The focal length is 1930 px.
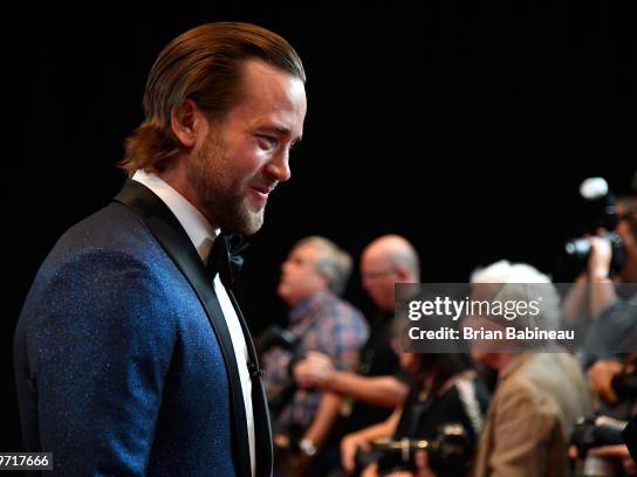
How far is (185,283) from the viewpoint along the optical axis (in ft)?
9.12

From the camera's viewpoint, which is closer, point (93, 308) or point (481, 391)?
point (93, 308)

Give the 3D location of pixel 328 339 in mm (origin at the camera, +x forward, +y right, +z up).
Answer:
(8250, 43, -433)

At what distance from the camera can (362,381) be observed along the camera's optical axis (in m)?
7.34

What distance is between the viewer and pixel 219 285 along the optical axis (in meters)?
3.09

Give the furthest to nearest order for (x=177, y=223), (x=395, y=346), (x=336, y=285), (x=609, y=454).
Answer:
(x=336, y=285), (x=395, y=346), (x=609, y=454), (x=177, y=223)

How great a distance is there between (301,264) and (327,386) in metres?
1.61

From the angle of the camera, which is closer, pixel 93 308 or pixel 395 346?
pixel 93 308

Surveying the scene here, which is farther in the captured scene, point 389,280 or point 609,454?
point 389,280

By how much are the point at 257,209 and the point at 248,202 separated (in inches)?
1.4

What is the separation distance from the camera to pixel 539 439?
5.07 m

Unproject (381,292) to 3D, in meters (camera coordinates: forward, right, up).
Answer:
(7.92, 0.26, -0.22)

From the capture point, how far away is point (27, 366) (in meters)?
2.74

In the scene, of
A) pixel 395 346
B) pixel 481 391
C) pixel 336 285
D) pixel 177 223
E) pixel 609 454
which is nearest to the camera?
pixel 177 223

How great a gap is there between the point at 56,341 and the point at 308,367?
16.5 feet

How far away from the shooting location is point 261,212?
122 inches

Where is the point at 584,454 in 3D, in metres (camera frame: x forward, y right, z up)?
(4.71, 0.65, -0.53)

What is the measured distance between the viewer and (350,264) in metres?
9.29

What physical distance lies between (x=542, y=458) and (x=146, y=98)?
2.25m

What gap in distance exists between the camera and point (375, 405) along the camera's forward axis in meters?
7.43

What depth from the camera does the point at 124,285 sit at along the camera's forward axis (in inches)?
102

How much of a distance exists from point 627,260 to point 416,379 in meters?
0.78

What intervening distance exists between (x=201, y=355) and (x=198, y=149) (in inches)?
16.5
